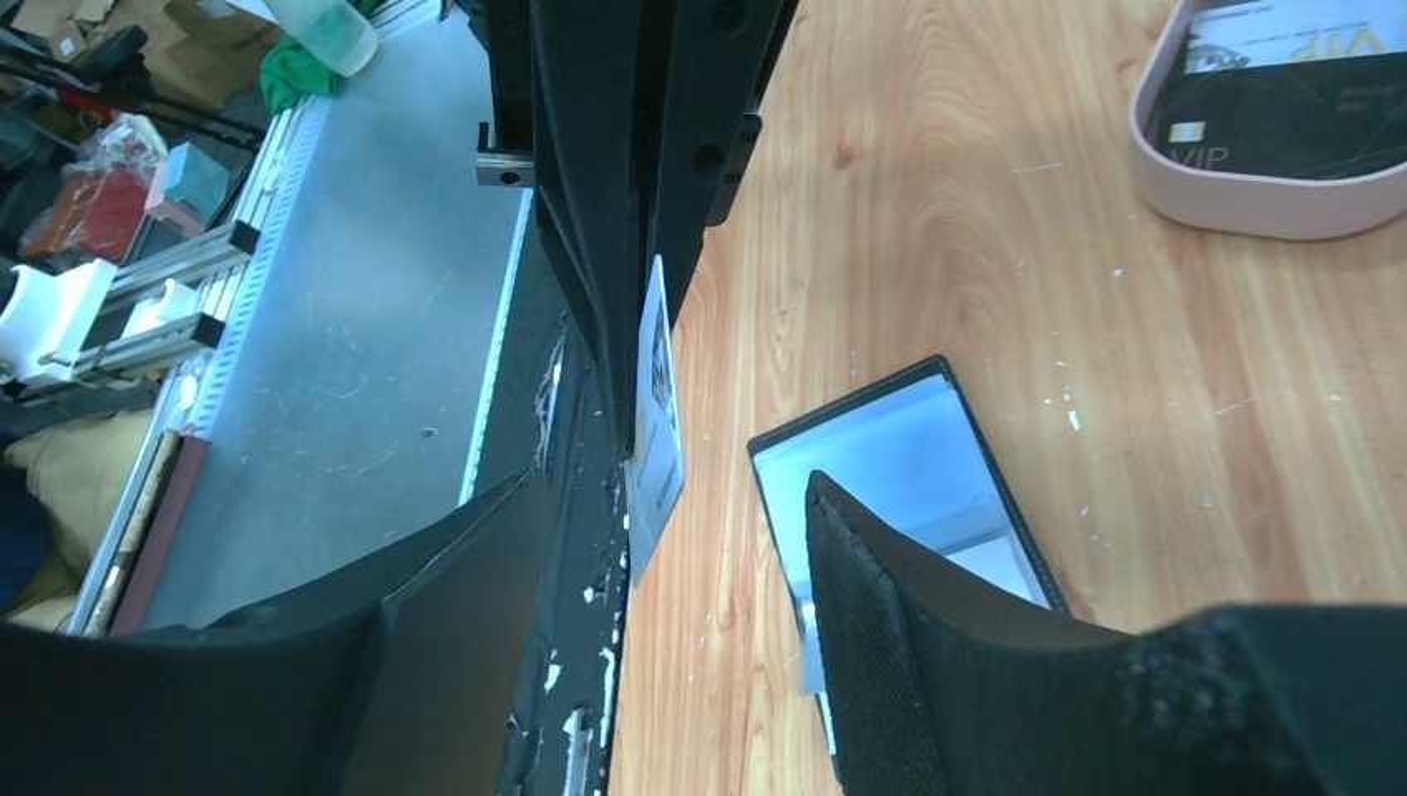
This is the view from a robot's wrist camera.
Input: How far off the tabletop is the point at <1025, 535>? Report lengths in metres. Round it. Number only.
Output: 0.00
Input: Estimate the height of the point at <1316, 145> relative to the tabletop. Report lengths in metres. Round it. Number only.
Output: 0.02
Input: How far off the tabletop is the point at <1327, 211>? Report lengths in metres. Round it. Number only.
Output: 0.03
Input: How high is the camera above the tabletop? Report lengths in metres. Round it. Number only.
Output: 0.31
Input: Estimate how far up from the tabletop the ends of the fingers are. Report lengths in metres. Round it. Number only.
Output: 0.19
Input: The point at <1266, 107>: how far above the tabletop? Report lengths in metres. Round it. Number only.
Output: 0.02
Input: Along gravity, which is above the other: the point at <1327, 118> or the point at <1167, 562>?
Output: point at <1327, 118>
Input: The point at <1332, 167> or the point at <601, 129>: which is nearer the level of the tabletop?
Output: point at <1332, 167>
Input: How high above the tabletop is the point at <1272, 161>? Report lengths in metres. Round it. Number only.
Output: 0.02
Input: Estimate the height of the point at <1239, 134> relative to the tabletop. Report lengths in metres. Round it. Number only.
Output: 0.02
